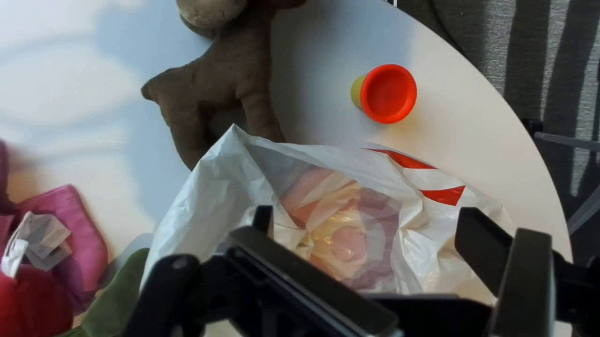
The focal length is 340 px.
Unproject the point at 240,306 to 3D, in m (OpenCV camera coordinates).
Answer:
(-0.020, 0.045, 0.113)

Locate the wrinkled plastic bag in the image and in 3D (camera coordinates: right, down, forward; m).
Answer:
(218, 199), at (-0.067, 0.023, 0.277)

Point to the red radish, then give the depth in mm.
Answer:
(35, 302), 267 mm

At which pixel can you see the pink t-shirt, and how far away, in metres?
[84, 236], 0.339 metres

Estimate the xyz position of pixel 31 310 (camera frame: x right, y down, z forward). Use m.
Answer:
(-0.206, 0.107, 0.263)

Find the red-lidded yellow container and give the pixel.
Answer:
[385, 93]

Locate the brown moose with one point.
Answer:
(225, 77)

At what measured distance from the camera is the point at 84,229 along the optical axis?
33.8cm

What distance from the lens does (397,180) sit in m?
0.291

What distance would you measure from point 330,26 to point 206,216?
0.215m

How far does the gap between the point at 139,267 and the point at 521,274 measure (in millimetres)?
305

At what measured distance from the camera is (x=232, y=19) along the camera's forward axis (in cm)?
27.7

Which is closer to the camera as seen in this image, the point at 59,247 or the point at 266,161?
the point at 266,161

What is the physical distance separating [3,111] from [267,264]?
34.3cm

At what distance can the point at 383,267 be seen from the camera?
0.377 metres

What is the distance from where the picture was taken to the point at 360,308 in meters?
0.077

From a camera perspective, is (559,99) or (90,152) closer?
(90,152)

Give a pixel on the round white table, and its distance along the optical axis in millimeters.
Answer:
(468, 112), 382 millimeters

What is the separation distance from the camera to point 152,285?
91 millimetres

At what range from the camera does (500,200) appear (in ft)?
1.355

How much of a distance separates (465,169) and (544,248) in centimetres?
30.7

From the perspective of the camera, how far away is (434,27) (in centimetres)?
111.1

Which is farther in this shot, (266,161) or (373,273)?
(373,273)
